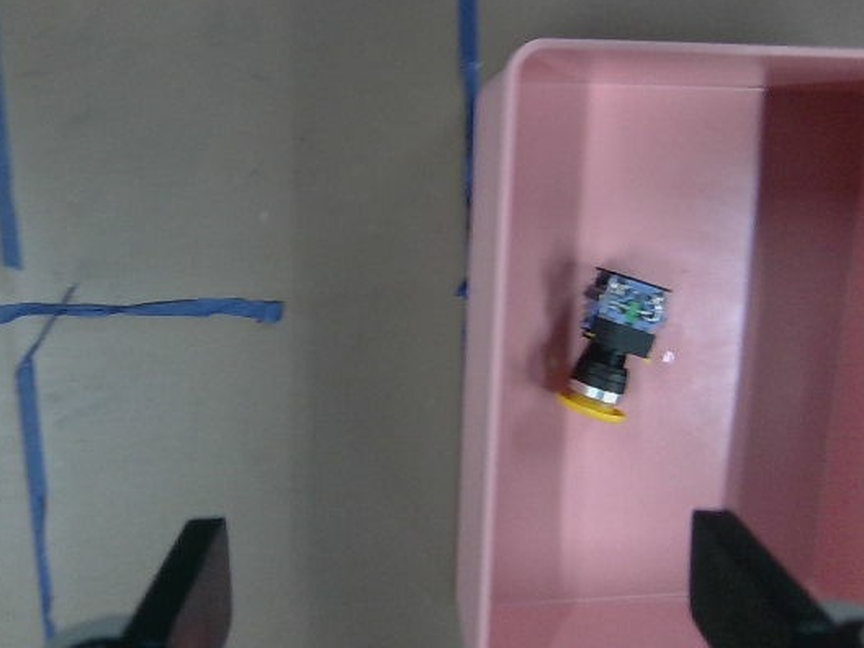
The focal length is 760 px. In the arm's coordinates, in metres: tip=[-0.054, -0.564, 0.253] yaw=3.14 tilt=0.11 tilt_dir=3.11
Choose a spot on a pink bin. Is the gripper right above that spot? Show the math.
Pink bin: pixel (742, 177)
Spot straight below the gripper: (374, 316)
Gap right in the picture: about 0.203 m
Gap up in the picture: about 0.069 m
Picture right, in the arm's axes = (cos(yaw), sin(yaw)) = (cos(3.14), sin(3.14)) = (-1.000, 0.002)
Picture up, in the arm's axes = (-sin(yaw), cos(yaw)) = (-0.002, -1.000)
Move = gap right * picture right + gap up * picture up = 0.203 * (-1.000, 0.002) + 0.069 * (-0.002, -1.000) = (-0.203, -0.069) m
Target = tip + move = (-0.054, -0.564) + (-0.203, -0.069) = (-0.257, -0.633) m
Length of the move = sqrt((-0.203)^2 + (-0.069)^2) = 0.214 m
Lined up (within 0.02 m)? 0.214 >= 0.02, so no
